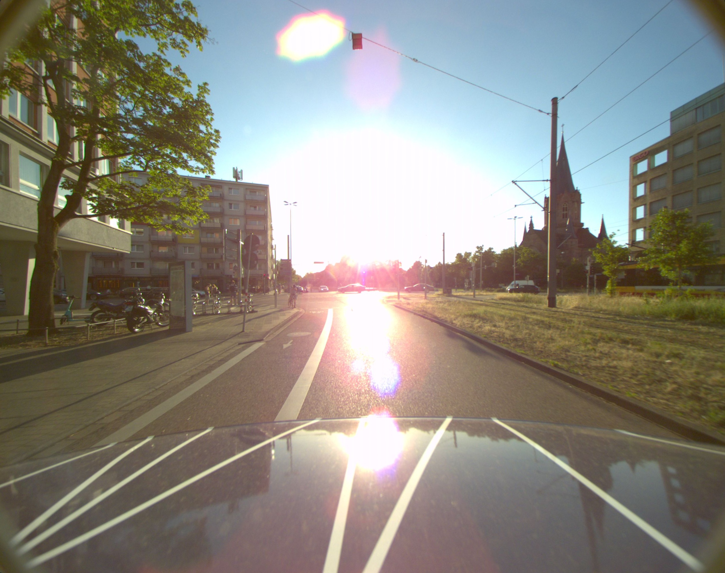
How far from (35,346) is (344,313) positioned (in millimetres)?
11009

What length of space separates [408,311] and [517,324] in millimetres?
5393

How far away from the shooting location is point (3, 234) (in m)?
11.4

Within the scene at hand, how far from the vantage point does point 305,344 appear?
7.25 meters

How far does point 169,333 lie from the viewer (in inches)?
346

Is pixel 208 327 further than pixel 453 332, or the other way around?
pixel 208 327

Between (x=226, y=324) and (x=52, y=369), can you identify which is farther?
(x=226, y=324)

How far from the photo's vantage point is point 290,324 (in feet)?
36.3

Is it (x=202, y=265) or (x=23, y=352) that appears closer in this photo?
(x=23, y=352)

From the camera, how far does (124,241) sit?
1819 cm

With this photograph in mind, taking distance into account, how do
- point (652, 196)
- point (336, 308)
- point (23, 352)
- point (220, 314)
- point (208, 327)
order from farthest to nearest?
point (652, 196) > point (336, 308) > point (220, 314) > point (208, 327) > point (23, 352)

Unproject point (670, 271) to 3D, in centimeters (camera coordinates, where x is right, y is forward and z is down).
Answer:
(1454, 1208, -85)

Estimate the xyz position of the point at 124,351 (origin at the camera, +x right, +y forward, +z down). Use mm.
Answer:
(-6013, 6408, 1570)

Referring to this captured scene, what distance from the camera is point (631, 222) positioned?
135 feet

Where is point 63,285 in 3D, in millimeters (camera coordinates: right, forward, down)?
(-47311, 40061, -597)

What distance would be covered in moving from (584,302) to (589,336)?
10.8m

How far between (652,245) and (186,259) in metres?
56.1

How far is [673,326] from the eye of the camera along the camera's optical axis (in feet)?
27.1

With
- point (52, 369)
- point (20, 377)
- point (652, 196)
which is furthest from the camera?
point (652, 196)

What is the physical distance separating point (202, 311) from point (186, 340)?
21.4ft

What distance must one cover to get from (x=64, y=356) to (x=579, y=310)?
762 inches

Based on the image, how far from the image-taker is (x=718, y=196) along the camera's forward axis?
3117cm

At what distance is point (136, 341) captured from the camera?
758 cm
